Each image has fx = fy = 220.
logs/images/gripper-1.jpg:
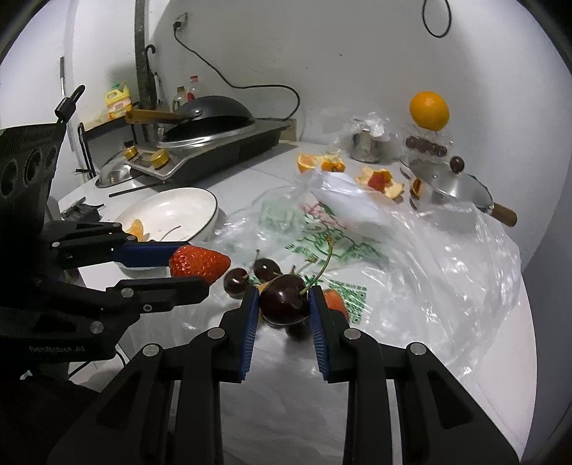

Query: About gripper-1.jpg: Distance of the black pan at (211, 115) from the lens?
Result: 51.6 cm
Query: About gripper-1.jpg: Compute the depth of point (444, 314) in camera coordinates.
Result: 14.9 cm
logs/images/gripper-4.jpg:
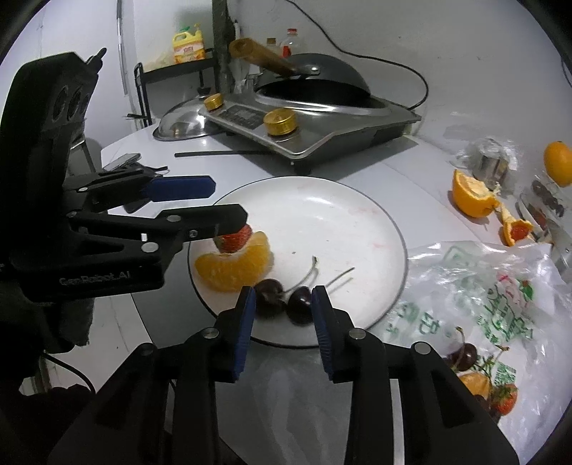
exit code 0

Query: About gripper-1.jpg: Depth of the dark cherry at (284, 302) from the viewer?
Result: 11.0 cm
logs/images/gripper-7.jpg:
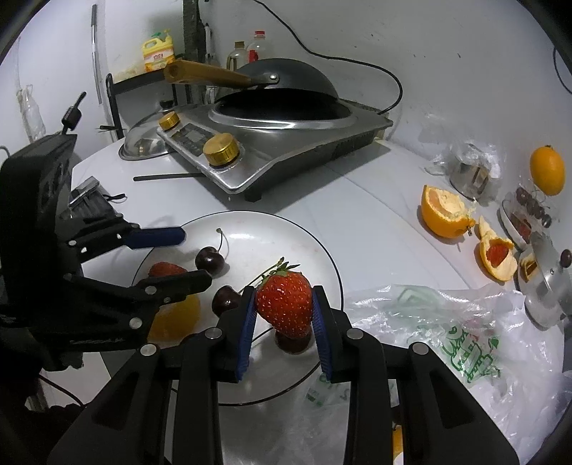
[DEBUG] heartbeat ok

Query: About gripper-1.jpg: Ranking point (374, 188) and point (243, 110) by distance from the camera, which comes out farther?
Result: Point (243, 110)
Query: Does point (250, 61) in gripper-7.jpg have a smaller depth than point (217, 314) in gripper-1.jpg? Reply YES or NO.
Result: NO
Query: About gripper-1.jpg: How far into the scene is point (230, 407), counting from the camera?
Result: 12.7 cm
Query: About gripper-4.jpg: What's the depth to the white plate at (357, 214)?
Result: 22.1 cm
